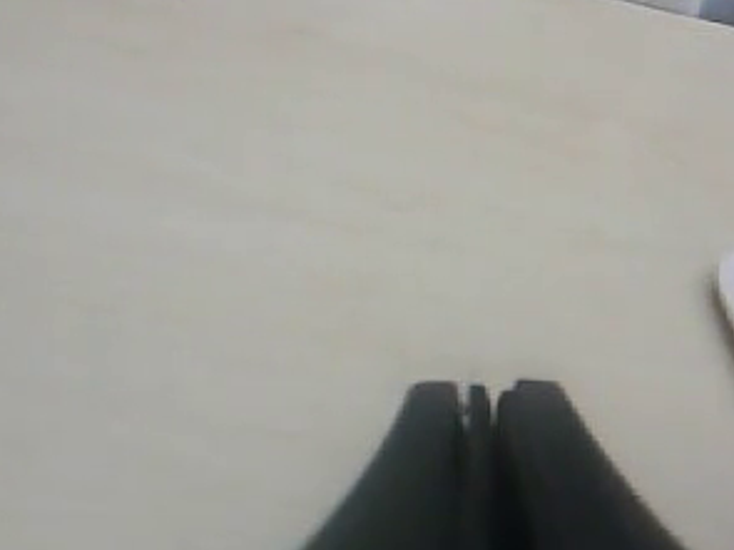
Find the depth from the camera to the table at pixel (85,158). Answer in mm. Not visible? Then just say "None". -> approx. 469 mm
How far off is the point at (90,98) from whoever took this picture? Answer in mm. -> approx. 500 mm
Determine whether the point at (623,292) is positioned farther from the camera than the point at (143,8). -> no
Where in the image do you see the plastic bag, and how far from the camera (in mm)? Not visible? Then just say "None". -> None
